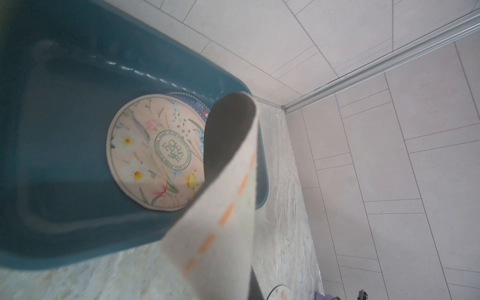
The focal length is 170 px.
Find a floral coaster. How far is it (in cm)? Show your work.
Location: (151, 153)
Opposite edges: (151, 209), (158, 94)
Apparent span = sqrt((158 - 151)^2 + (209 - 94)^2) = 115 px
True span: about 16.5 cm
Distance from the camera = focal length * true span / apparent span = 170 * 16.5 / 115 = 24.4 cm
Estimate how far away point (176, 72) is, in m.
0.293
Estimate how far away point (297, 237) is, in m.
0.512
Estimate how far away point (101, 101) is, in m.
0.221
